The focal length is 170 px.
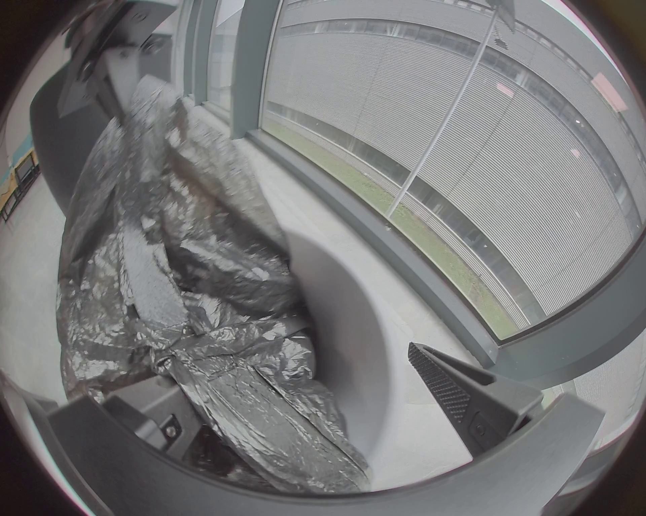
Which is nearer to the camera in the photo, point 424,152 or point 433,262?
point 424,152

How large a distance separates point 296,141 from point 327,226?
43.8cm

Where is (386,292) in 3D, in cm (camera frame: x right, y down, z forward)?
(15.7, 8.3, 41.9)

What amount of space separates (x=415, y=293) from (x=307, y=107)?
0.74m

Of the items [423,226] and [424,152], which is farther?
[423,226]

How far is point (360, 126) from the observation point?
1.423 ft

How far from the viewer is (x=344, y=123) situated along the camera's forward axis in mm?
465

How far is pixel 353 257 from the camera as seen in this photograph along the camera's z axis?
1.502 feet

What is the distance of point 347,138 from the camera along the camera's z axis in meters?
0.48

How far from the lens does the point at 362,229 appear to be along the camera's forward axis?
49.5 centimetres

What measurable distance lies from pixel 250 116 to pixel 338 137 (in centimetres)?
54.8

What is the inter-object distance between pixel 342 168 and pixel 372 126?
0.565ft

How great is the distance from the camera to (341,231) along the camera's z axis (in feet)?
1.65

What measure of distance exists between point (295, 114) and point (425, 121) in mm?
518

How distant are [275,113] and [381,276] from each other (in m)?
0.84

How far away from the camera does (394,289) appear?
0.43 metres

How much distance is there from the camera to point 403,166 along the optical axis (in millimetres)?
407

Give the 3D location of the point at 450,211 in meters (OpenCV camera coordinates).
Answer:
(0.317, -0.117, 0.367)

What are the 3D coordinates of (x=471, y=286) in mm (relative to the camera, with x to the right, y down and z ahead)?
(407, 76, 386)

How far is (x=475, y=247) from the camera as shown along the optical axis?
13.69 inches
